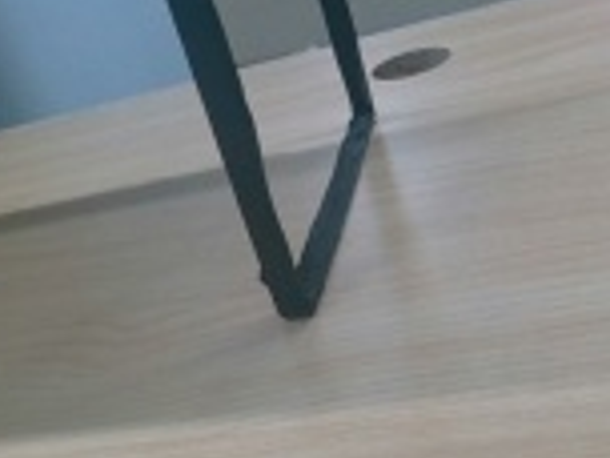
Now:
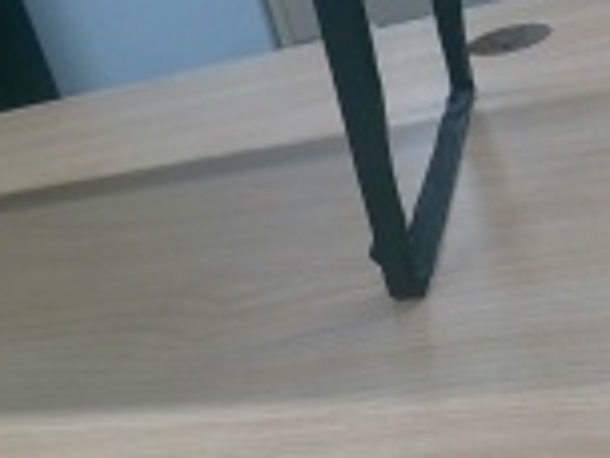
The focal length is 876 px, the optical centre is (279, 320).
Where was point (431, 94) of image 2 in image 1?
[333, 119]
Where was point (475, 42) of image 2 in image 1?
[380, 66]
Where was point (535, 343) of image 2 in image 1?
[412, 355]
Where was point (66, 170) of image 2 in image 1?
out of view
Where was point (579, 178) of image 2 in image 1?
[465, 196]
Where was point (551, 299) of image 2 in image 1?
[430, 313]
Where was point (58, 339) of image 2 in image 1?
out of view
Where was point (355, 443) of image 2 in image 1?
out of view
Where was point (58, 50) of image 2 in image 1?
out of view
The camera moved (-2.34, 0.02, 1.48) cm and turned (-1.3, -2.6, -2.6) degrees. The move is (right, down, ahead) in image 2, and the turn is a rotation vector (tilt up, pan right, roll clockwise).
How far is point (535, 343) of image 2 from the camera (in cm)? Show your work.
In image 1: (412, 355)
Lens distortion: small
Corrected for the turn = (412, 355) rotated by (1.3, 2.6, 2.6) degrees = (452, 342)
Disparity in x = 452 − 535 = -83 px
Pixels from centre = 452 − 279 = 173 px
Depth = (focal length × move right − pixels from centre × move ahead) ÷ disparity = (876 × (-2.34) − 173 × 1.48) ÷ (-83) = (-2049.84 − 256.04) ÷ (-83) = -2305.88 ÷ (-83) = 27.8 cm
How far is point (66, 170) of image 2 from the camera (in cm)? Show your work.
In image 1: out of view, so can't triangulate
Estimated depth ≈ 59.5 cm
